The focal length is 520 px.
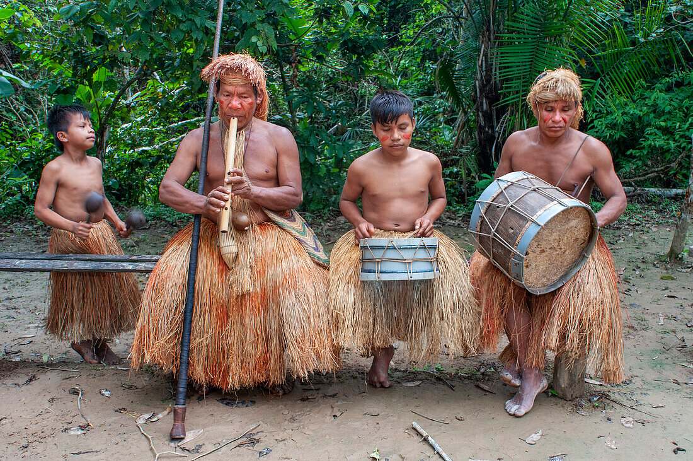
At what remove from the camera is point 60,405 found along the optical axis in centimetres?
270

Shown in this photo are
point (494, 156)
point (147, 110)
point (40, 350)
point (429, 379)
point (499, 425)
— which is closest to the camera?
point (499, 425)

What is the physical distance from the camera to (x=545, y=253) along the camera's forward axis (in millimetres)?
2393

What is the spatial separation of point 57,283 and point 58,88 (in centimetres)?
224

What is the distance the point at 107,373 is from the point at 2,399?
0.53 metres

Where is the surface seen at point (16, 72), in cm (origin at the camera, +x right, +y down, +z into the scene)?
(-544, -261, 865)

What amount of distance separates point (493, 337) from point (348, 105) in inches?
137

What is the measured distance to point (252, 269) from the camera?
2592 mm

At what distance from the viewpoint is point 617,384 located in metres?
2.84

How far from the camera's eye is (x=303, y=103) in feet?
16.0

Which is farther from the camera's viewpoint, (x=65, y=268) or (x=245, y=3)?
(x=245, y=3)

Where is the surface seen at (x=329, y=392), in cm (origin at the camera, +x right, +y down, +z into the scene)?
(-9, 89, 288)

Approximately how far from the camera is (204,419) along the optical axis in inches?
101

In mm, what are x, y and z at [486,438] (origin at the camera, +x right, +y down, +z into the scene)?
(635, 942, 2375)

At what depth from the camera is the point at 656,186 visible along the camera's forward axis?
8.11 m

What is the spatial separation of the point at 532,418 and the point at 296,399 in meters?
1.20

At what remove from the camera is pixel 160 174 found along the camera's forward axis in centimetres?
821

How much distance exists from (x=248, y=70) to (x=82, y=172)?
1.42 meters

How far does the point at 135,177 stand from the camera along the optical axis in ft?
25.9

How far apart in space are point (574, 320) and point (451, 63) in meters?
4.11

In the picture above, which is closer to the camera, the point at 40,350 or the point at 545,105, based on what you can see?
the point at 545,105

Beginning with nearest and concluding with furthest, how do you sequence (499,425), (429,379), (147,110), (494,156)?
1. (499,425)
2. (429,379)
3. (494,156)
4. (147,110)

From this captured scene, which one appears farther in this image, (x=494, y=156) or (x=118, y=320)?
(x=494, y=156)
